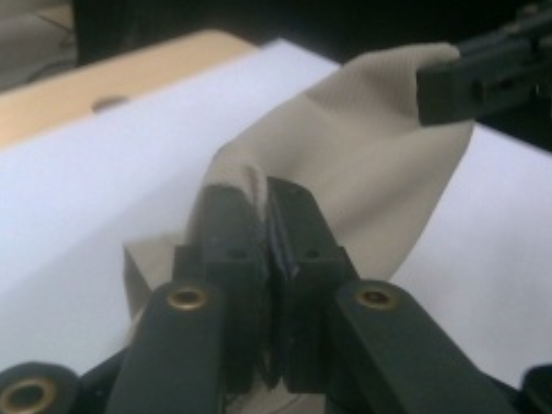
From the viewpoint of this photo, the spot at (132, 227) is 29.8 cm away.
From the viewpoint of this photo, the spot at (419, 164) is 16.9 cm away.
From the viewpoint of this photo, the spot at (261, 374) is 8.4 cm away.
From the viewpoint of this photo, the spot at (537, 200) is 44.4 cm away.
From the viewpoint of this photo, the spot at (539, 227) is 41.1 cm away.
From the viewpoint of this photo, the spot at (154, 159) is 36.1 cm away.
